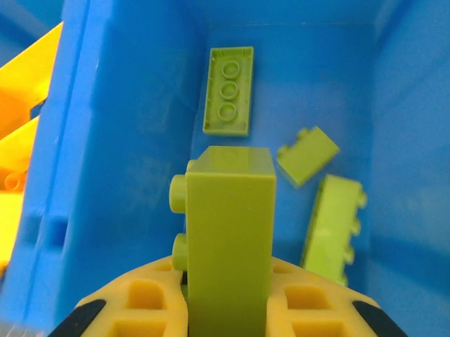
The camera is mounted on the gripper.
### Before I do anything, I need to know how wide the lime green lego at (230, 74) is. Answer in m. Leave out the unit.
0.031

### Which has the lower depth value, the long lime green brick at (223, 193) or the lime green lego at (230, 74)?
long lime green brick

